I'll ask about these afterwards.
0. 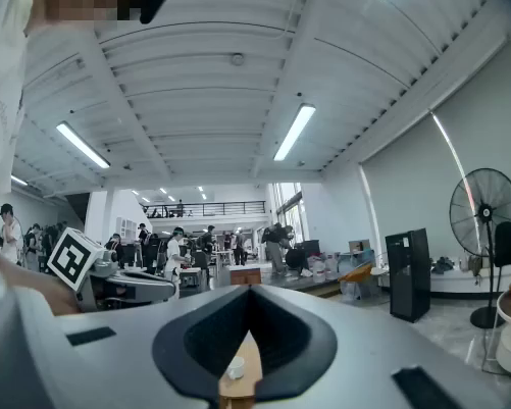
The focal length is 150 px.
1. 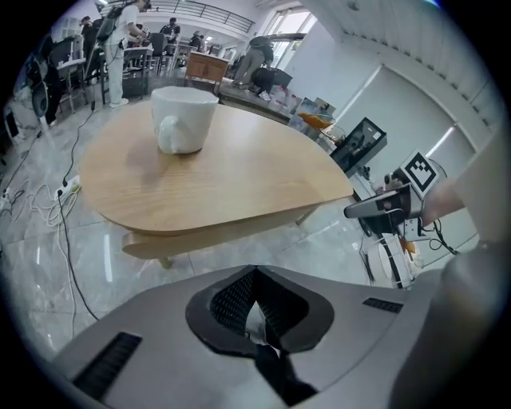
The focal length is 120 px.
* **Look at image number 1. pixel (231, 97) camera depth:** 1.9 m
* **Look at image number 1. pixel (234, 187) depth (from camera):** 0.2 m
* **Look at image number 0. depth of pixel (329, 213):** 4.1 m
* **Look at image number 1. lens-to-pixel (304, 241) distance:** 0.9 m
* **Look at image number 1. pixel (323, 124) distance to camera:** 1.6 m
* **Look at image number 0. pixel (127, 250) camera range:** 2.9 m
